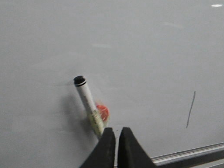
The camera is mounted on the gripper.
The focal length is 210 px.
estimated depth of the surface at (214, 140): 17.9 inches.
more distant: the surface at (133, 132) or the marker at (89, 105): The surface at (133, 132).
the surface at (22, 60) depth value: 10.0 inches.
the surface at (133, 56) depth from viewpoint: 12.3 inches.
